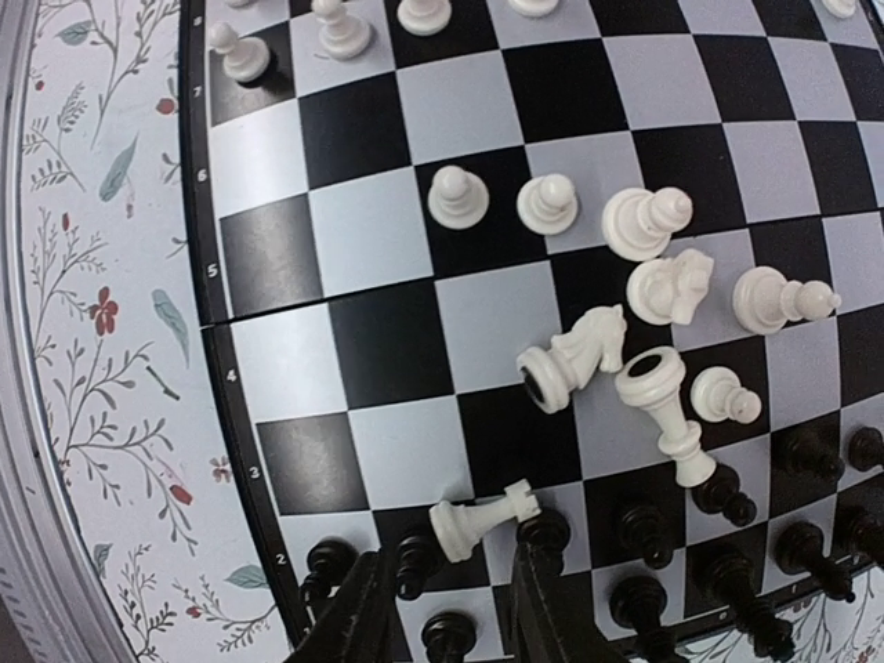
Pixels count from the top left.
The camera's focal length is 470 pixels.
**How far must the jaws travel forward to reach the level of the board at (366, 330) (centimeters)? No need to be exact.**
6cm.

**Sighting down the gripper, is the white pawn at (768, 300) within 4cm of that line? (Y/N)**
N.

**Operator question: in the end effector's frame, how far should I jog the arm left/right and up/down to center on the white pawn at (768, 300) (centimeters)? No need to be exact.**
Right by 9cm, up by 5cm.

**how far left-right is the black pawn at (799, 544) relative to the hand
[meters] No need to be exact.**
Right by 0.12m.

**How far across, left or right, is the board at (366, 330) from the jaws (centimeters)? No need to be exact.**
Left by 2cm.

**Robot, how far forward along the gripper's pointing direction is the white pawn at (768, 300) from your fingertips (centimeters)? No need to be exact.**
4cm.

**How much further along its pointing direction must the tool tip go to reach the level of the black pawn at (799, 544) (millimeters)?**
10mm.

